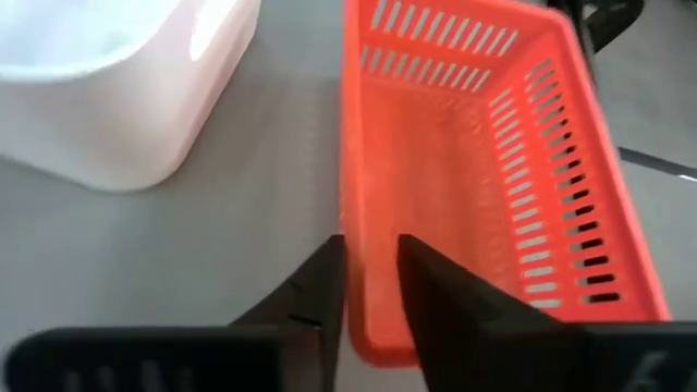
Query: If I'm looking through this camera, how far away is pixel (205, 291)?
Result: 13.6 centimeters
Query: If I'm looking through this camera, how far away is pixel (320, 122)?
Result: 17.8 centimeters
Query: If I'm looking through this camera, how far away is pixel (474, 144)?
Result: 20.2 centimeters
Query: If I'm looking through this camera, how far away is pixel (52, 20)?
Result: 15.7 centimeters
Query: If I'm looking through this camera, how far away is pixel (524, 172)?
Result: 18.2 centimeters
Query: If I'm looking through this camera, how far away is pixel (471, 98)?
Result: 20.9 centimeters
